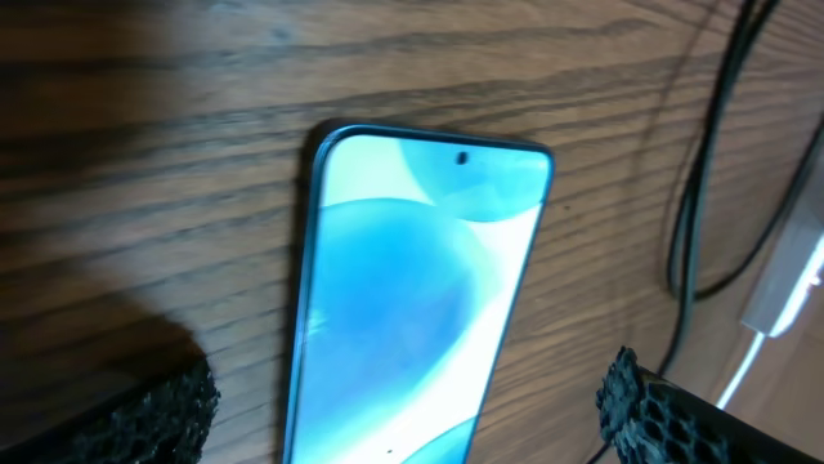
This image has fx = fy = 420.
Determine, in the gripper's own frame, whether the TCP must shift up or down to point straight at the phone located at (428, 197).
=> up
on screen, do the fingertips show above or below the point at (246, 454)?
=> above
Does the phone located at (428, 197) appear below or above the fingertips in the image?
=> above
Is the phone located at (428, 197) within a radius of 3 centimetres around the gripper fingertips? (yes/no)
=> no
